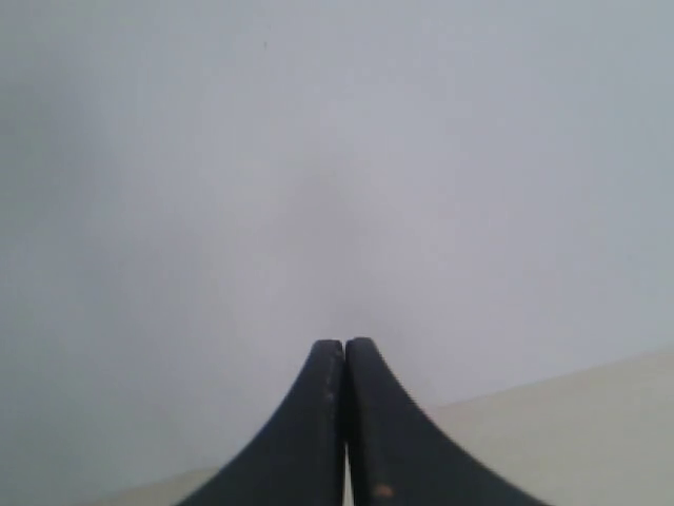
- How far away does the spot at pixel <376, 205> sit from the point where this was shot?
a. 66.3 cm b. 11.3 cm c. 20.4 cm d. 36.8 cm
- a.
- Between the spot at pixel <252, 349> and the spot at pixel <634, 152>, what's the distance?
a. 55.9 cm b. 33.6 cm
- a.
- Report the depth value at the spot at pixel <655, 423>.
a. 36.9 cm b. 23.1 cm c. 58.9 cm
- c.
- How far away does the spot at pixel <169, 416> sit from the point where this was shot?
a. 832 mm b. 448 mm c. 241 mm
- a.
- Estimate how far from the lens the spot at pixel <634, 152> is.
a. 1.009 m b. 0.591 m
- b.
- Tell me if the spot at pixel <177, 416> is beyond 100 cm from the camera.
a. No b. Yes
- a.
